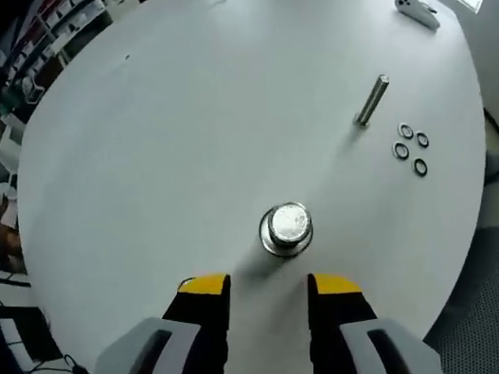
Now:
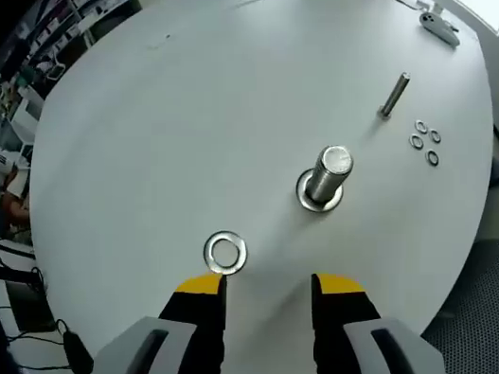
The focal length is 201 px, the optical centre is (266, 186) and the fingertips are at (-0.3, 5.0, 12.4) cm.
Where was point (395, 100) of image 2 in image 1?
[373, 107]
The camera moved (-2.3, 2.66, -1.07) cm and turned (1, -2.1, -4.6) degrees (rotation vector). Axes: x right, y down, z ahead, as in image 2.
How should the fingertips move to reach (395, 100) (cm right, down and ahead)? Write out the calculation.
In image 1: (373, 107)
Lens distortion: too large to triangulate
Depth by eye ≈ 15.9 cm
Right of the camera ≈ 13.0 cm
Down from the camera ≈ -8.7 cm
Offset = (right, down, depth) - fingertips = (13.0, -8.7, 15.9) - (-0.3, 5.0, 12.4) = (13.3, -13.7, 3.5) cm
If I closed now, would that point be between the fingertips? no
